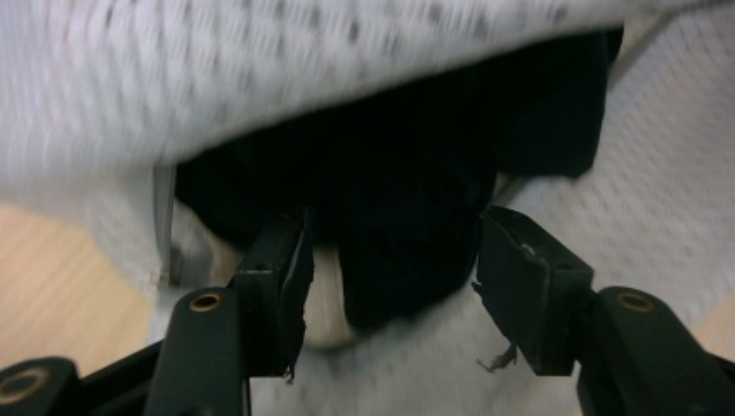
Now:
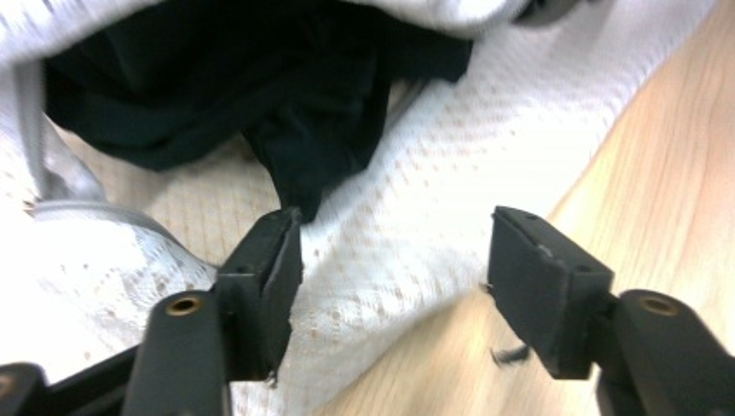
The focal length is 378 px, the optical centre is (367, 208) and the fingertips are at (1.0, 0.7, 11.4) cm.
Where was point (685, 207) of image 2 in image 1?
out of view
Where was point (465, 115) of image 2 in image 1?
[581, 211]
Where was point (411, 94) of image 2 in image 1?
[525, 179]
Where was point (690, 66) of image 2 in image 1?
out of view
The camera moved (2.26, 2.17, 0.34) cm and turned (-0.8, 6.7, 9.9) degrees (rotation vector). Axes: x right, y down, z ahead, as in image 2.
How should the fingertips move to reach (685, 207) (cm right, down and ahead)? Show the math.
Same point in image 1: out of view, so can't triangulate
Depth ≈ 12.9 cm
Right of the camera ≈ 11.0 cm
Down from the camera ≈ 0.0 cm
From the fingertips = (right, down, depth) - fingertips = (11.0, 0.0, 12.9) - (1.0, 0.7, 11.4) = (10.0, -0.7, 1.5) cm
Between the fingers? no
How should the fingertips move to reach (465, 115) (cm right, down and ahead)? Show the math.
Same point in image 1: (581, 211)
Lens distortion: small
Corrected for the turn = (581, 211) rotated by (0.8, -6.7, -9.9) degrees = (523, 175)
Shift in y = 175 - 115 = 60 px
Pixels from centre = 175 - 208 = -33 px
Depth = (focal length * move down - pixels from centre * move ahead) / shift = (378 * 2.17 - (-33) * 0.34) / 60 = (820.26 - (-11.22)) / 60 = 831.48 / 60 = 13.9 cm
Right of the camera = (x - centre x) * depth / focal length = (465 - 367) * 13.9 / 378 = 3.6 cm
Down from the camera = (y - centre y) * depth / focal length = (115 - 208) * 13.9 / 378 = -3.4 cm
From the fingertips = (right, down, depth) - fingertips = (3.6, -3.4, 13.9) - (1.0, 0.7, 11.4) = (2.6, -4.1, 2.5) cm
Between the fingers? no
